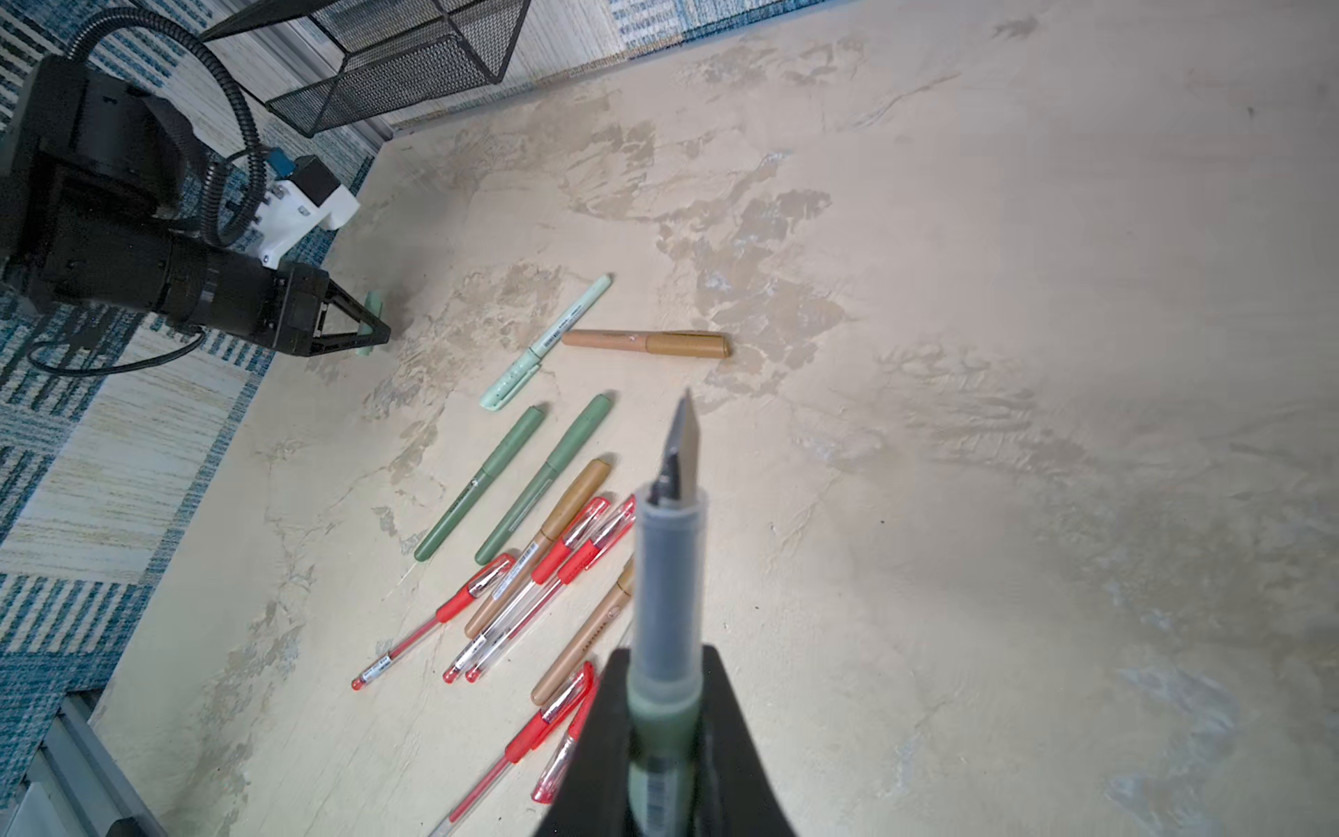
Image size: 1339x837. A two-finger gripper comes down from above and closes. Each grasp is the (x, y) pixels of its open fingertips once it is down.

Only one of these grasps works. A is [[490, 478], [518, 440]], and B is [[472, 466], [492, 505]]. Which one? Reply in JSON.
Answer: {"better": "B", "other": "too_narrow"}

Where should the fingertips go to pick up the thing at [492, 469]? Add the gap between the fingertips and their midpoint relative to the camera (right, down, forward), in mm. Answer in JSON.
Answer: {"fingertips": [[470, 460], [498, 508]], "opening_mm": 52, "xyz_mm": [-133, 49, 352]}

